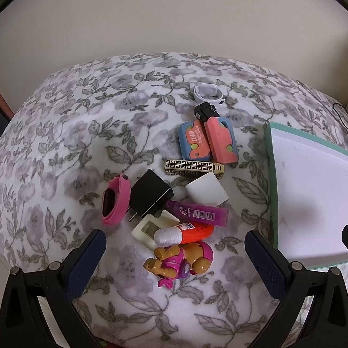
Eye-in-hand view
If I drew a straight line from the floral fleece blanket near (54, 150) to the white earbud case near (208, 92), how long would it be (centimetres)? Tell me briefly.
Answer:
approx 34.0 cm
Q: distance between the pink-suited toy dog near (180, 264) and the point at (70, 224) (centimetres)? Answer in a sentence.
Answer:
My estimate is 17.9 cm.
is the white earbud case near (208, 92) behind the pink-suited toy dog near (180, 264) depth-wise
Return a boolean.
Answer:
true
